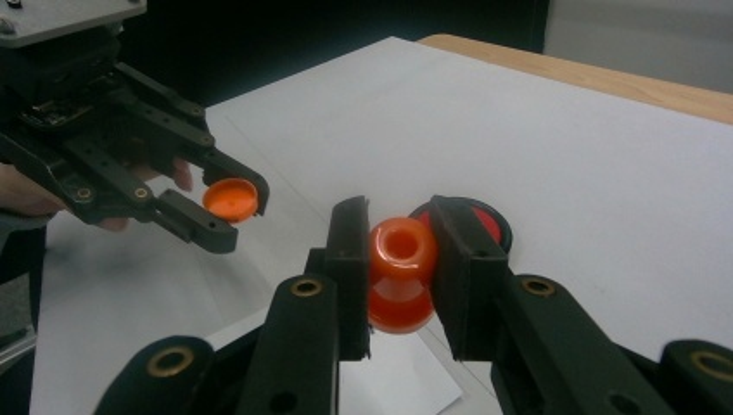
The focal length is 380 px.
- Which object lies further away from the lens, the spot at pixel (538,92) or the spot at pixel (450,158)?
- the spot at pixel (538,92)
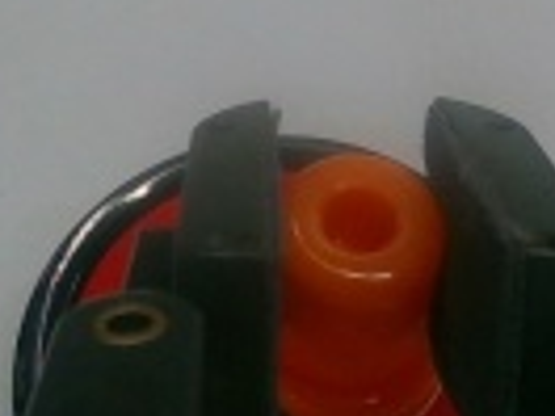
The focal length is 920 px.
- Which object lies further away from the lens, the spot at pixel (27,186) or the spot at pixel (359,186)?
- the spot at pixel (27,186)
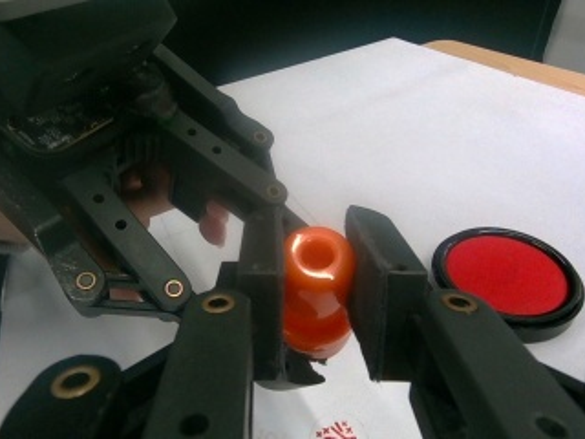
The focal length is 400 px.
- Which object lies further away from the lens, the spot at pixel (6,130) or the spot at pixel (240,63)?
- the spot at pixel (240,63)
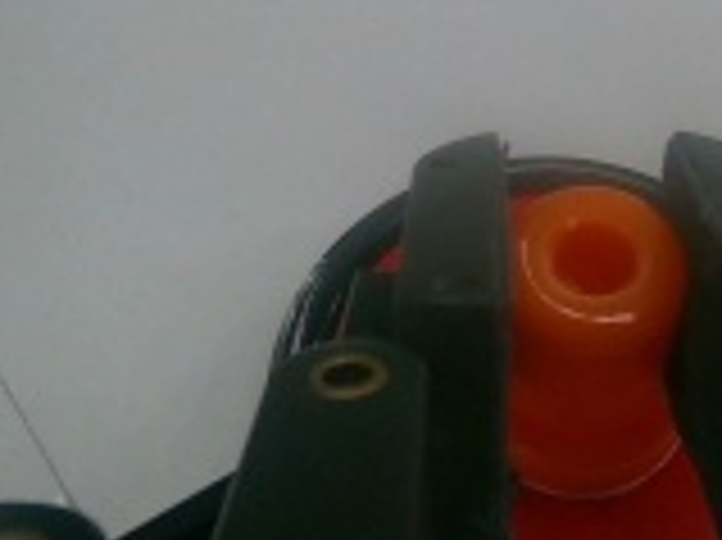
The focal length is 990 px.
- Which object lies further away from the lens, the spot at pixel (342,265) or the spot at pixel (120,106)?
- the spot at pixel (120,106)
